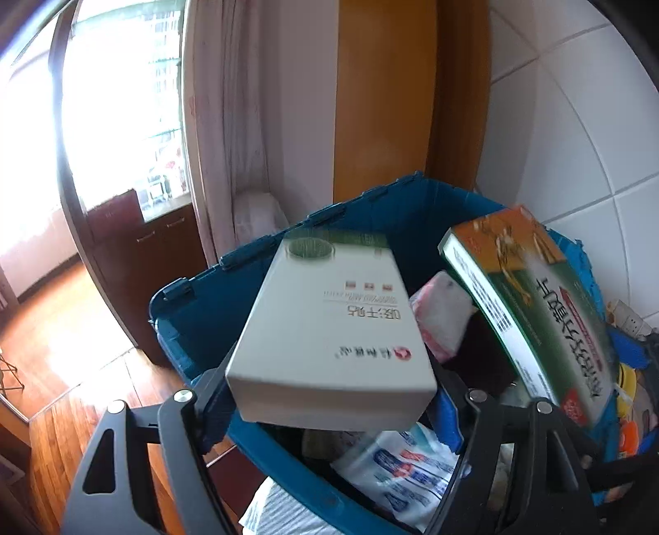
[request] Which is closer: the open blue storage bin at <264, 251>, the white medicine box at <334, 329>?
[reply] The white medicine box.
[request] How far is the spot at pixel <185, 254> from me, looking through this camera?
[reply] Around 114.7 cm.
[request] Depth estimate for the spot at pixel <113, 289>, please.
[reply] Around 91.7 cm.
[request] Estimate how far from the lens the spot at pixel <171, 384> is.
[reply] Around 114.2 cm.
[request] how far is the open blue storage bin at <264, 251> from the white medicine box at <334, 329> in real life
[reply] Around 17.1 cm.
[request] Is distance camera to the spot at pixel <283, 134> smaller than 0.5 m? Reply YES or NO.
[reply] NO.
